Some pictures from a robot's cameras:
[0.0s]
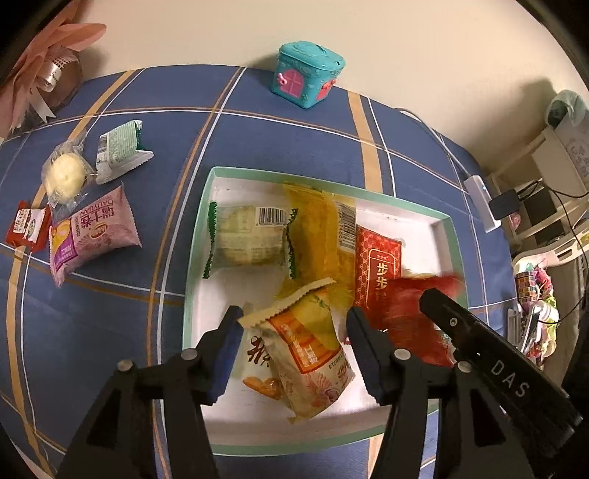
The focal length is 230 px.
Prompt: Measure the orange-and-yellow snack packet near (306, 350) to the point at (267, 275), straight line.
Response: 7.7 cm

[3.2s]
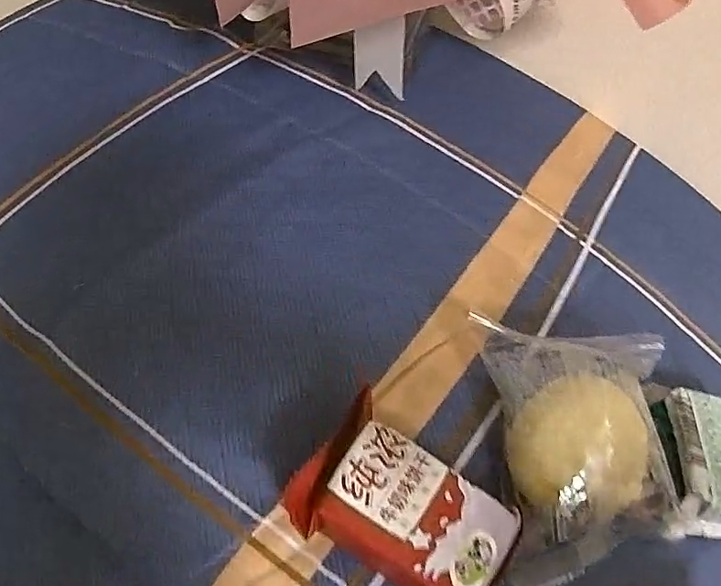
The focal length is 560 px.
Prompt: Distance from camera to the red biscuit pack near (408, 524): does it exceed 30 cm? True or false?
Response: false

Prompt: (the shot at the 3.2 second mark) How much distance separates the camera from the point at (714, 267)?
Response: 32.2 cm

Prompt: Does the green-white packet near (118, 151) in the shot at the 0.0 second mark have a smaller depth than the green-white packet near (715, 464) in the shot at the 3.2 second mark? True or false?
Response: true

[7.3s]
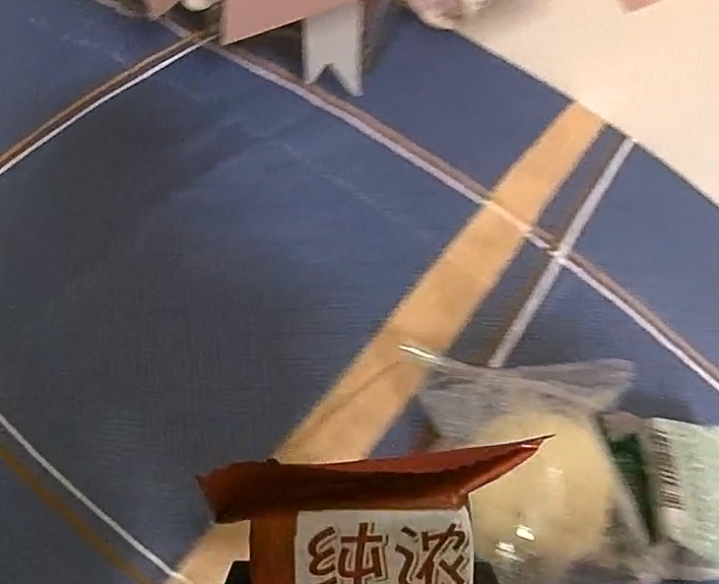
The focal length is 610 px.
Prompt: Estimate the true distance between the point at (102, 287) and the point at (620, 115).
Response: 33.3 cm

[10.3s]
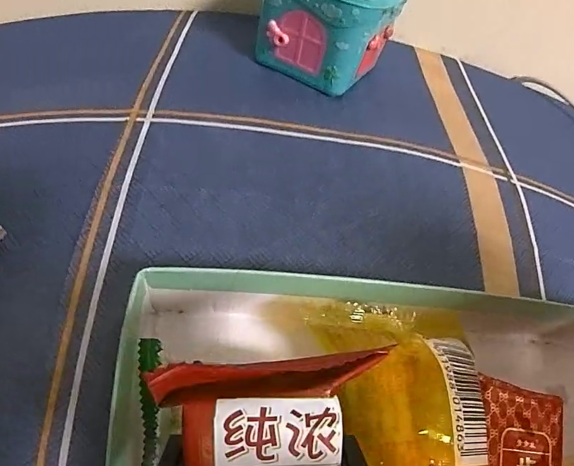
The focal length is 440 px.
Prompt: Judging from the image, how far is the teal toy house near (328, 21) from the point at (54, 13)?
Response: 24.7 cm

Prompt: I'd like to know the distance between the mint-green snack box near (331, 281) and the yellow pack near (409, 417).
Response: 5.9 cm

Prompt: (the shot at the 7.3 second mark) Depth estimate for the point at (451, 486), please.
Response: 10.2 cm

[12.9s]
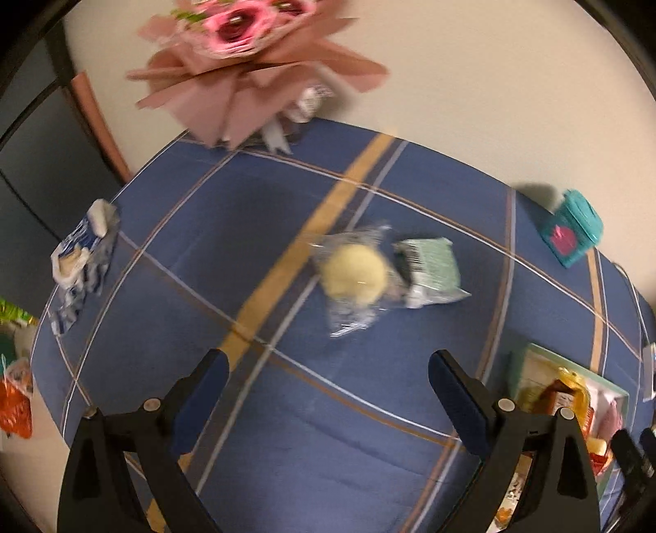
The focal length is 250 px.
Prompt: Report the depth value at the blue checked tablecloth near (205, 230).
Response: 28.3 cm

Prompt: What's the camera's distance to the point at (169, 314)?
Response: 23.4 cm

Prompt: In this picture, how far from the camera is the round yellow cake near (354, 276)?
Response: 21.0 cm

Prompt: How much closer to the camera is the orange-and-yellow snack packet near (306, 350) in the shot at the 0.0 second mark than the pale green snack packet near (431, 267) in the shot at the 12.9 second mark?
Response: 9.6 cm

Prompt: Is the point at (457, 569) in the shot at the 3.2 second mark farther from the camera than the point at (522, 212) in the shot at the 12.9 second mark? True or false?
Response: false

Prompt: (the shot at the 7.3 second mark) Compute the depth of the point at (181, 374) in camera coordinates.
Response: 21.2 cm

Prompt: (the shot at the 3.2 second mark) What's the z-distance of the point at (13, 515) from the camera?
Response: 15.7 cm

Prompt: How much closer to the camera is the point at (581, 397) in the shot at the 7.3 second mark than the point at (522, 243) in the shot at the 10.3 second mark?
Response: 4.2 cm

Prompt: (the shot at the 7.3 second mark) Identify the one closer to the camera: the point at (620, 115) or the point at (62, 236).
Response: the point at (62, 236)

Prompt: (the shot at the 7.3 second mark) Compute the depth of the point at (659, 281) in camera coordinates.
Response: 29.8 cm

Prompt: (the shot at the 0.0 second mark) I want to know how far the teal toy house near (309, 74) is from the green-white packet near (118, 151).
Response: 24.1 cm

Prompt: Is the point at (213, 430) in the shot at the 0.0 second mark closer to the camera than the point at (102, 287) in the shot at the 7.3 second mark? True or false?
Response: true

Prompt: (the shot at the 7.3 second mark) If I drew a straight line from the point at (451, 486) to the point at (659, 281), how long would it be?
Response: 24.7 cm

